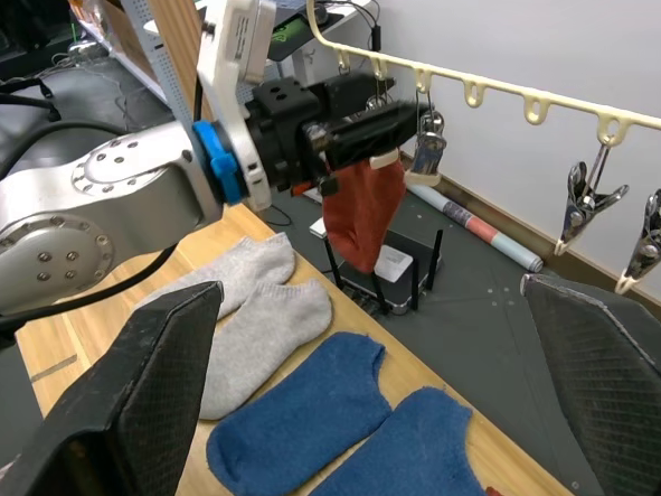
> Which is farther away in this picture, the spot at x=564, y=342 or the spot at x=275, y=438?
spot at x=275, y=438
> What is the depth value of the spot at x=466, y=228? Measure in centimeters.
131.0
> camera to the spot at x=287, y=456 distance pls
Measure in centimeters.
33.8
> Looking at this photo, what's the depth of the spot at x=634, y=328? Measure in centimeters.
7.0
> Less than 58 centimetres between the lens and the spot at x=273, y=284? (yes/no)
yes
